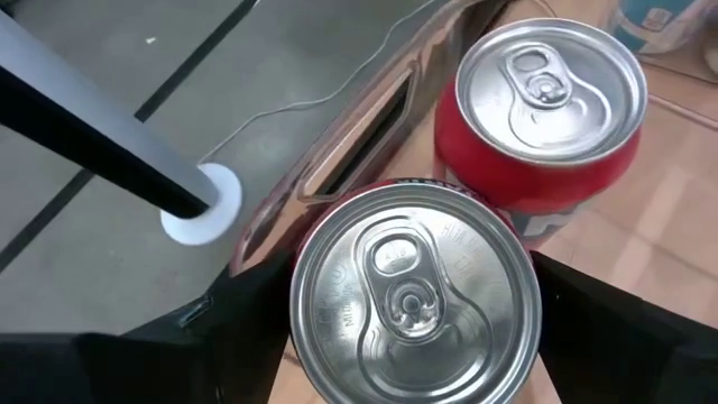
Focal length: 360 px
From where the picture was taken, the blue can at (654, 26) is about 8.8 inches away.
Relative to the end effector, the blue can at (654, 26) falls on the right.
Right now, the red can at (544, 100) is 2.6 inches from the gripper tips.
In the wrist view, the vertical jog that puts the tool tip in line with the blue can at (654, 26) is 3.3 inches up.
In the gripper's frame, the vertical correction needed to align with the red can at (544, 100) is 1.9 inches up.
